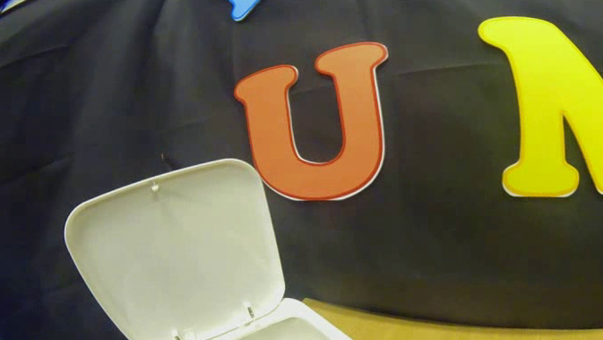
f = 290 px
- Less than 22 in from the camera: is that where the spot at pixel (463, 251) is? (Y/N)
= Y
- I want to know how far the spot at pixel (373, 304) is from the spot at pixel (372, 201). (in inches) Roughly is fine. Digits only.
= 10
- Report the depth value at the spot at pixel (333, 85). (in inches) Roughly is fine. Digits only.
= 18
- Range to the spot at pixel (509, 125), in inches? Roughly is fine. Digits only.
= 12
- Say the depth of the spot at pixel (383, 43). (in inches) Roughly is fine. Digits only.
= 16
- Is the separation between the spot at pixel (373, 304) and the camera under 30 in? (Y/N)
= Y
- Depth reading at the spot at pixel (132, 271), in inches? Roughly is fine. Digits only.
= 8
